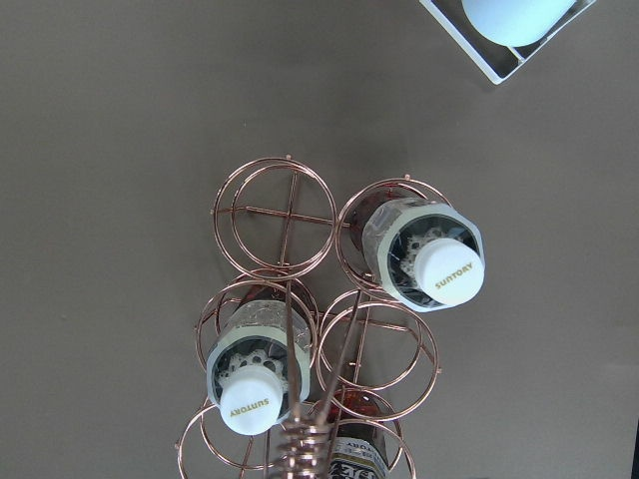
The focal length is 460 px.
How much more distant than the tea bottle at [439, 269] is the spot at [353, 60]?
0.206m
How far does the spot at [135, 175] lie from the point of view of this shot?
0.439m
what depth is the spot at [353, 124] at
0.431m
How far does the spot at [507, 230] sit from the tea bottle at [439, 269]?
0.247m
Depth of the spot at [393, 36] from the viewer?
0.423m
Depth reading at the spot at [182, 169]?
0.438m
